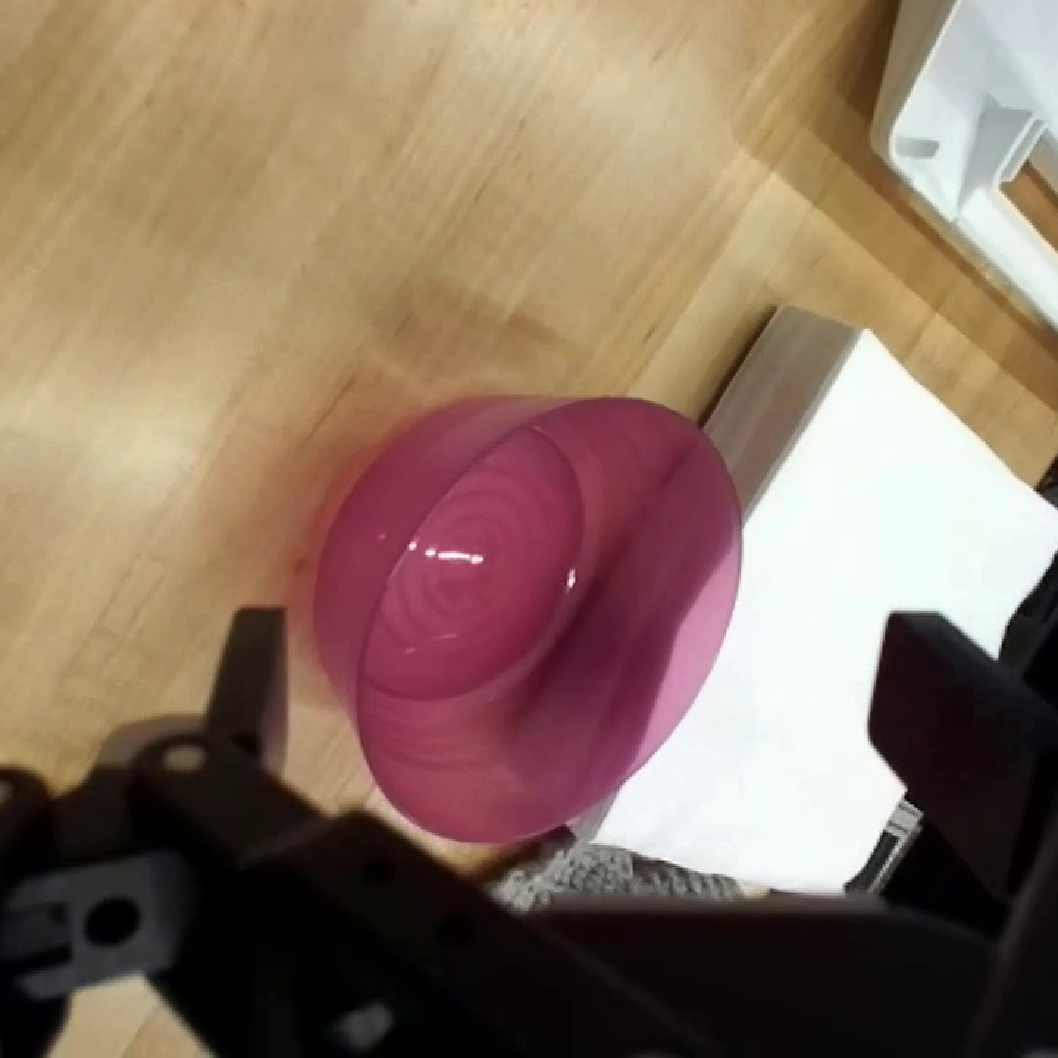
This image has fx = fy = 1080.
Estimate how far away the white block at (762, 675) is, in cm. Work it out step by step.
Actual size ≈ 16.9 cm
Endpoints: (648, 855), (938, 401)
Size in the image = √((938 − 648)² + (855 − 401)²) = 539 px
Depth = focal length × actual size / size in the image = 1080 × 16.9 / 539 = 33.9 cm
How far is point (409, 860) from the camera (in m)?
0.09
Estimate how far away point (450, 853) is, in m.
0.35
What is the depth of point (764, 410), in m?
0.32
